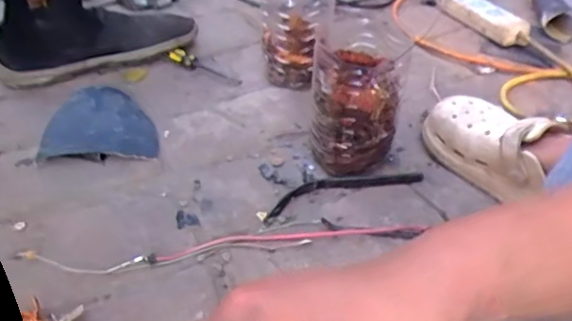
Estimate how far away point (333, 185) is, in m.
0.609
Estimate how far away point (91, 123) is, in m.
0.658
